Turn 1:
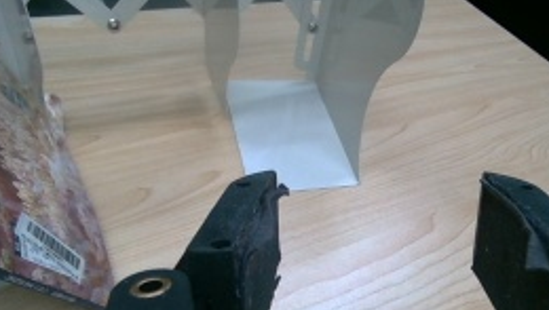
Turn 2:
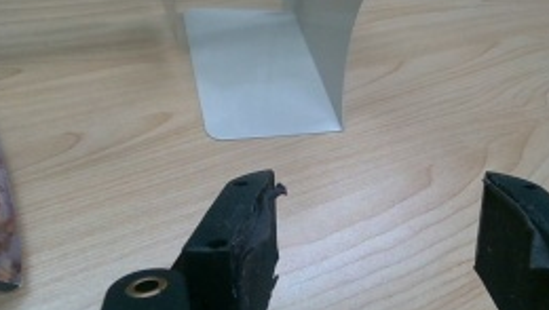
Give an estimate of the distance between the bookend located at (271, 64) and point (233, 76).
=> 3 cm
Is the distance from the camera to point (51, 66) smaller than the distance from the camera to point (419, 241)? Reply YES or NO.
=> NO
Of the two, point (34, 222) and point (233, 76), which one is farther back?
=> Point (233, 76)
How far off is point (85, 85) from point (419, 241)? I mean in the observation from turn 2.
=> 22 cm
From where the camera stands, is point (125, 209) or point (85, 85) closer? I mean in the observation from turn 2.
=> Point (125, 209)
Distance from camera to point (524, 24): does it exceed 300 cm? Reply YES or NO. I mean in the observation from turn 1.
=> NO
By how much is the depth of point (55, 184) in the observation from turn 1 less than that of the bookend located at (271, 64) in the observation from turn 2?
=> 4 cm
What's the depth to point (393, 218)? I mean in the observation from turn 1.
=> 33 cm
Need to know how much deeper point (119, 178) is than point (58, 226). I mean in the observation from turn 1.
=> 7 cm
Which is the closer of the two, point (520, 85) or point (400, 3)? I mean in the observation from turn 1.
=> Point (400, 3)
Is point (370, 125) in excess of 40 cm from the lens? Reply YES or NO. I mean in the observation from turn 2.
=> NO
